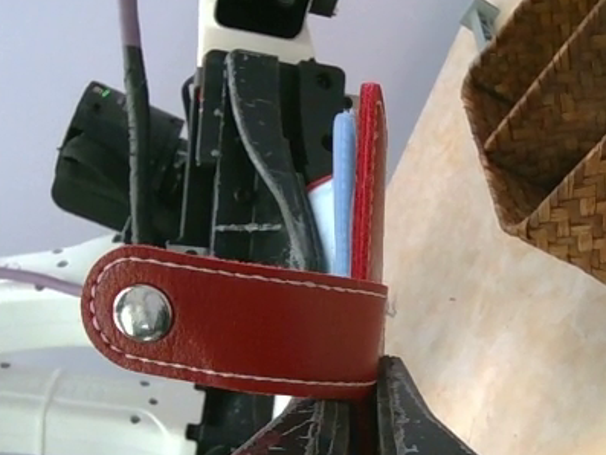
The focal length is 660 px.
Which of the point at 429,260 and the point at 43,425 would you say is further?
the point at 429,260

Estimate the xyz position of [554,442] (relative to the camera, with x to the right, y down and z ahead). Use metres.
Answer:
(0.147, 0.125, 0.362)

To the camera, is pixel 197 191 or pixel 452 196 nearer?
pixel 197 191

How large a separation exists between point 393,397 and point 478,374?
37.8 cm

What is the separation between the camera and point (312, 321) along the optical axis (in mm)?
109

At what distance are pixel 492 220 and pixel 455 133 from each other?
16.1 centimetres

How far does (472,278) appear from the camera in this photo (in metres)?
0.52

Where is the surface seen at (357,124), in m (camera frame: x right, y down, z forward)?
(0.012, -0.021, 0.139)

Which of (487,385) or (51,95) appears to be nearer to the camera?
(487,385)

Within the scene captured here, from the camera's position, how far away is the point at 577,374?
36.8 centimetres

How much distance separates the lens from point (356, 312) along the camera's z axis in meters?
0.11

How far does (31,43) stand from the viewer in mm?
737

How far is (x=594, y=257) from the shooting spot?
356 mm

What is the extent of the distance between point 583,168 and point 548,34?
0.19 m

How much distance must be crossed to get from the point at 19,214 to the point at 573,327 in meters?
0.61

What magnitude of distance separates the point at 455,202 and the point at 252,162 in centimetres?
37.5

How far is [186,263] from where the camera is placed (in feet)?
0.35

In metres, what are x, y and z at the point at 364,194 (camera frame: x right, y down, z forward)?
(0.013, -0.007, 0.135)

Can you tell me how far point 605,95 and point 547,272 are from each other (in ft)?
0.40

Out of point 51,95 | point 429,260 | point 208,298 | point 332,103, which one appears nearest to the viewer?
point 208,298

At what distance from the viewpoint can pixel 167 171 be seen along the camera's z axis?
1.161 ft

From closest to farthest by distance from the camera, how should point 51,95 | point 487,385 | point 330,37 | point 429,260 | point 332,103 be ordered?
point 332,103
point 487,385
point 429,260
point 51,95
point 330,37

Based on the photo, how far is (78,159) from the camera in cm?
35.8
